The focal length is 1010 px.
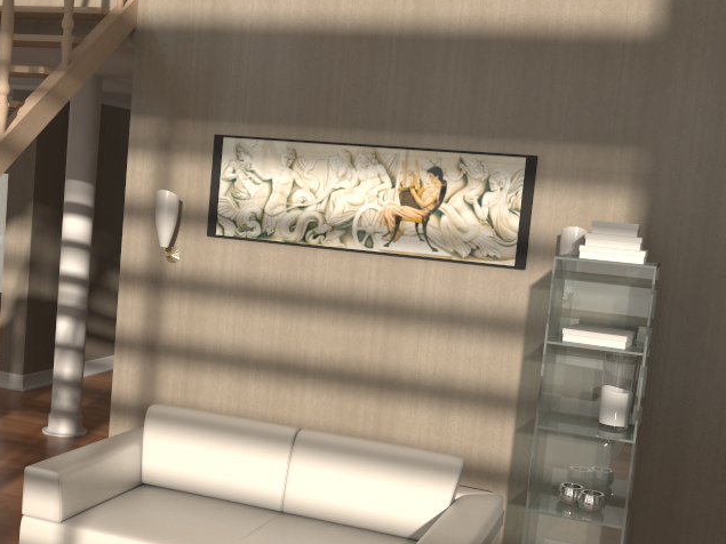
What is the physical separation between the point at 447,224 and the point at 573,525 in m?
1.38

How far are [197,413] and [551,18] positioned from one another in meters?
2.29

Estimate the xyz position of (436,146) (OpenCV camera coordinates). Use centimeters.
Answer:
(32, -55, 453)

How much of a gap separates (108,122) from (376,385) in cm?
503

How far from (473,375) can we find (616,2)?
1.68 m

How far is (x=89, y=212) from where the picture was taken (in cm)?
664

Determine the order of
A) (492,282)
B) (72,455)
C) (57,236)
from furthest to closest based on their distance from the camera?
(57,236)
(492,282)
(72,455)

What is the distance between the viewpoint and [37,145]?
783 cm

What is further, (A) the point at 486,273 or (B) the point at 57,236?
(B) the point at 57,236

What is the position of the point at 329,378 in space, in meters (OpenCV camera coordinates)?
(-0.16, 0.50, 4.73)

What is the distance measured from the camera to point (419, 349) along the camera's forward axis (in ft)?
15.0

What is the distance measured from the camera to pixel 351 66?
4.63 meters

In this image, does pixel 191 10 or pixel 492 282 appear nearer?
pixel 492 282

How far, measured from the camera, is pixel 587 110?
4.33 m

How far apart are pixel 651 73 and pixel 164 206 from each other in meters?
2.25

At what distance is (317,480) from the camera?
13.9 feet

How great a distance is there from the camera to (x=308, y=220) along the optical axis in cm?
471

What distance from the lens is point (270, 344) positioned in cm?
481

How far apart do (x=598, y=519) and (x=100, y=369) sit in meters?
6.14

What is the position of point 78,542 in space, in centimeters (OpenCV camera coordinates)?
(-111, 106, 388)

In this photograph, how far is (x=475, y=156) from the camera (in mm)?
4462

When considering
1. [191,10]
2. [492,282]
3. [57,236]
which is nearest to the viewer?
[492,282]

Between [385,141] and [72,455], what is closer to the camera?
[72,455]
